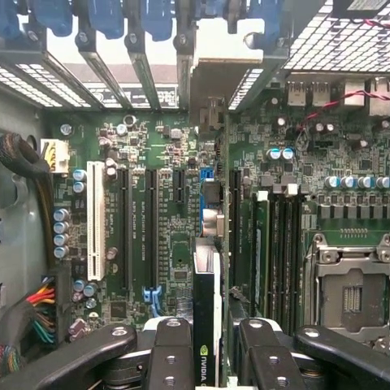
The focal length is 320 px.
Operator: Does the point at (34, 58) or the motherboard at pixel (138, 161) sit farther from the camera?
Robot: The motherboard at pixel (138, 161)
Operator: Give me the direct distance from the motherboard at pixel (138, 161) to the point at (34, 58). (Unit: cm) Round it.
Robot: Around 11 centimeters
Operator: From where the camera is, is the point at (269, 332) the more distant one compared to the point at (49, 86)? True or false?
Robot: False
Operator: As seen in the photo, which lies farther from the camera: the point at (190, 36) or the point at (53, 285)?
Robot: The point at (53, 285)
